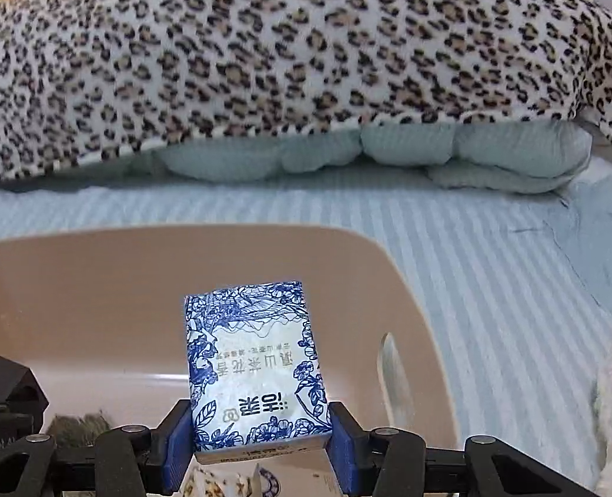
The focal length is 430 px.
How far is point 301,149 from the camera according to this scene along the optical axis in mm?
619

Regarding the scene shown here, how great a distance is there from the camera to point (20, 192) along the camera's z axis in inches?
23.72

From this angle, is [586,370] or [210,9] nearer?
[586,370]

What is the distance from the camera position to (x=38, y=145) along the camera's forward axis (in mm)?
565

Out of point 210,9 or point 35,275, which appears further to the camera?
point 210,9

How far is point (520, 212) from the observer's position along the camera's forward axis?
1.825 feet

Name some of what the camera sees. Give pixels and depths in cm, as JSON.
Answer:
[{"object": "leopard-print blanket", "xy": [253, 64], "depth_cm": 52.3}, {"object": "blue-and-white floral packet", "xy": [256, 363], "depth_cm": 13.3}]

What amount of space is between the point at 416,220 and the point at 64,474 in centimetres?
49.9

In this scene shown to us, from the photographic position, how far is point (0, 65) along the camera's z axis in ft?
1.758

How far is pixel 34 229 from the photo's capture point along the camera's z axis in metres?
0.496

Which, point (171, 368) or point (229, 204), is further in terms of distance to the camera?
point (229, 204)

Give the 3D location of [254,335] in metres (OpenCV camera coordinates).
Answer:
(-0.016, 0.028, 0.139)

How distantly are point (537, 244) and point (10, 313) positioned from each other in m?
0.562

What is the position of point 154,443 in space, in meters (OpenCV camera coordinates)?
(-0.036, 0.047, 0.094)

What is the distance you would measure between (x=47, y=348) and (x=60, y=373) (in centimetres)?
2.3

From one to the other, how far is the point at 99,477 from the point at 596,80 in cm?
76.8

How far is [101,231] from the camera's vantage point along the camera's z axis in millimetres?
259

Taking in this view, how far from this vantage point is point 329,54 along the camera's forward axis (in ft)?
1.699
